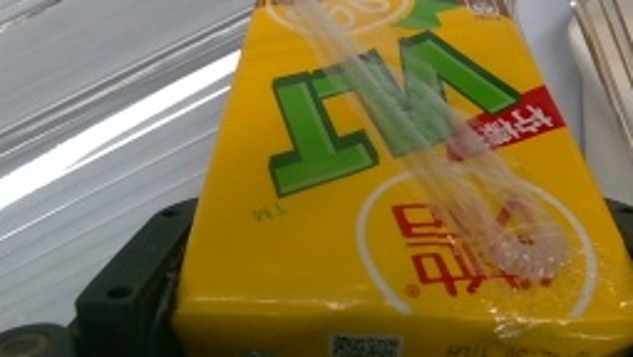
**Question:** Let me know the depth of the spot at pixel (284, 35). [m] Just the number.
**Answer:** 0.115

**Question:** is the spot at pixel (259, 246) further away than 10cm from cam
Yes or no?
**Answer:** No

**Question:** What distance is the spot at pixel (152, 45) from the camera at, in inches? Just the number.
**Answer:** 7.0

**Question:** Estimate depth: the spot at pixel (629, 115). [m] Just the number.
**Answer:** 0.171

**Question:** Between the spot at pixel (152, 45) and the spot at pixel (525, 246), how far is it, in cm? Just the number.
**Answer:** 14.3

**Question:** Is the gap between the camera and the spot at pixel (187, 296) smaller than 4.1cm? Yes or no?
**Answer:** No

